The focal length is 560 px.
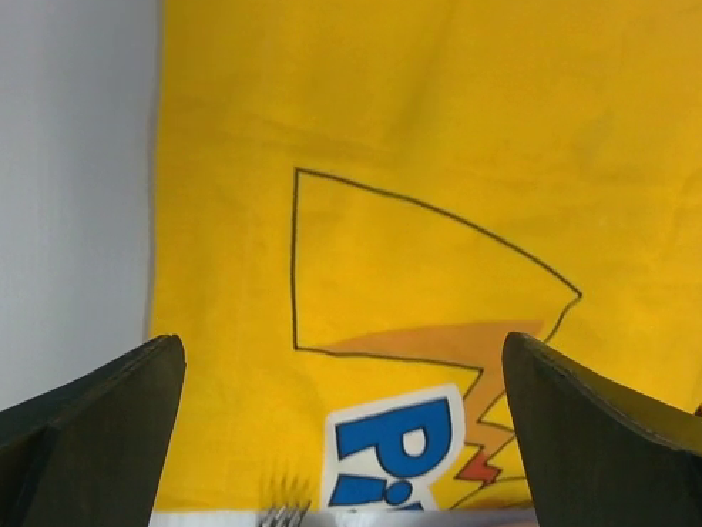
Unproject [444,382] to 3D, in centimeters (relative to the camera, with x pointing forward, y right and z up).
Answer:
(30.0, 5.0, -6.4)

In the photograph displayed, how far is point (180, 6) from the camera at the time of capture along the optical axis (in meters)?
0.216

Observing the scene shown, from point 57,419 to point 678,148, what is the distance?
0.299 metres

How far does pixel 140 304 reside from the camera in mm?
252

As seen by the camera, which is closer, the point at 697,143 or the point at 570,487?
the point at 570,487

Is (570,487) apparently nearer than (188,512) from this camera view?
Yes

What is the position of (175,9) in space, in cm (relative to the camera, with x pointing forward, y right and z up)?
(21.6, -6.8, 9.9)

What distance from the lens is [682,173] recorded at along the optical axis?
0.287m

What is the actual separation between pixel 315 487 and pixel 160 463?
7.77 inches

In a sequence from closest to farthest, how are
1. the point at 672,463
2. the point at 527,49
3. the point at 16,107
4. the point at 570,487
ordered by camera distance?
the point at 672,463 < the point at 570,487 < the point at 16,107 < the point at 527,49

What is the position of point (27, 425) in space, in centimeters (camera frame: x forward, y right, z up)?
(8.4, -5.0, -2.5)

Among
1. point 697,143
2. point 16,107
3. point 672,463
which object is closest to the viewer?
point 672,463

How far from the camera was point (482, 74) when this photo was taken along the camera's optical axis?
0.249m

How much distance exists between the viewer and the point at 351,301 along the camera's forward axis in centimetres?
27.3

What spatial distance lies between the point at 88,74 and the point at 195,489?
20.9 centimetres

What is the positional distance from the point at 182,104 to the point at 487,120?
0.135 metres

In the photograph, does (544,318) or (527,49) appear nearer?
(527,49)

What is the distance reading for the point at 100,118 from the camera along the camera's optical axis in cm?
22.4

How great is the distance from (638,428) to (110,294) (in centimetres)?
22.4

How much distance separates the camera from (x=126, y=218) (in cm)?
23.8

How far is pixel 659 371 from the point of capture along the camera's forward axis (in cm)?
32.9

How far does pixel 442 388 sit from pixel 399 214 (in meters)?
0.102

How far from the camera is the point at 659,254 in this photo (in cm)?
30.1
